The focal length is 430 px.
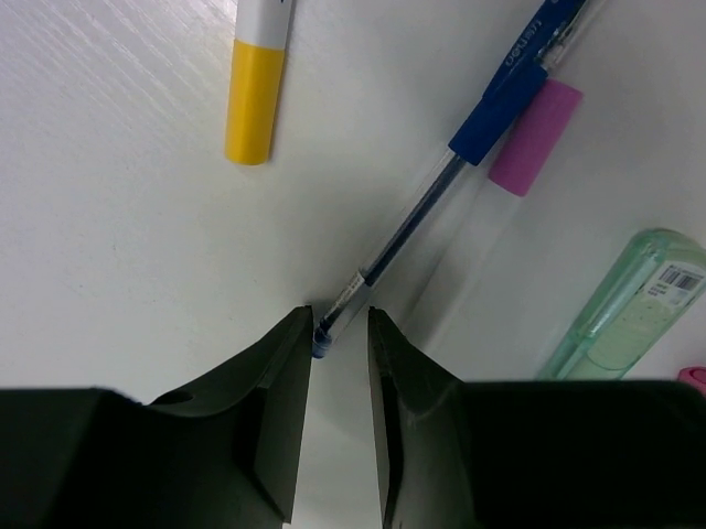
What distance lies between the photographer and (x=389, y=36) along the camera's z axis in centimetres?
11.2

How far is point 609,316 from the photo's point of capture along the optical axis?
148 mm

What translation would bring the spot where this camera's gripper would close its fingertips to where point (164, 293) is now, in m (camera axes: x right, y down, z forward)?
(-0.060, -0.009, 0.000)

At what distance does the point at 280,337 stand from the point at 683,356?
0.157 meters

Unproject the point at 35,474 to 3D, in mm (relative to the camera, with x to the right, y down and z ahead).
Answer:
(-22, 14, 30)

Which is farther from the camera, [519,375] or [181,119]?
[519,375]

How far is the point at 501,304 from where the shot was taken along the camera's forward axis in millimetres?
153

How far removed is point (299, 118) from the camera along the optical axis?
12.1cm

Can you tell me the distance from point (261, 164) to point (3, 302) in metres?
0.108

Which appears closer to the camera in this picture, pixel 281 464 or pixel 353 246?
pixel 281 464

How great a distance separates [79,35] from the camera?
0.364 ft

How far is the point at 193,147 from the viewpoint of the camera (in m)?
0.125

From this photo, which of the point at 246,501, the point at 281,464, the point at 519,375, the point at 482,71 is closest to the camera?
the point at 246,501

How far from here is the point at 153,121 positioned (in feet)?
0.399

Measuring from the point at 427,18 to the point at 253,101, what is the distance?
50 mm

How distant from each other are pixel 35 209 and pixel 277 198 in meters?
0.076

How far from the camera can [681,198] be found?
0.135m

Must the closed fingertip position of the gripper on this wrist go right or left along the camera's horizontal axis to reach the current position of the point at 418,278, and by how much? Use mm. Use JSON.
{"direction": "right", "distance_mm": 28}

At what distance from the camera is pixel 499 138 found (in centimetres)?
12.4

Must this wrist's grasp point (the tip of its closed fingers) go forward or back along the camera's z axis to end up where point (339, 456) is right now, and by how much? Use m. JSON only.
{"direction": "forward", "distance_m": 0.043}

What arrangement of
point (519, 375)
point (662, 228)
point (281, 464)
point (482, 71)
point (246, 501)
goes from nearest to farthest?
point (246, 501) → point (281, 464) → point (482, 71) → point (662, 228) → point (519, 375)

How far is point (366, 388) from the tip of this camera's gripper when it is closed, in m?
0.040

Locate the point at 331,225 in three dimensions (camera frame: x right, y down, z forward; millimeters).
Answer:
(-8, -13, 138)

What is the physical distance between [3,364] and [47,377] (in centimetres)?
1.6

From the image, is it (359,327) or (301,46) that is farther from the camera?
(359,327)

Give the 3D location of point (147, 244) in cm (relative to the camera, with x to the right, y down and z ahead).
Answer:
(-6.8, -0.7, 14.0)
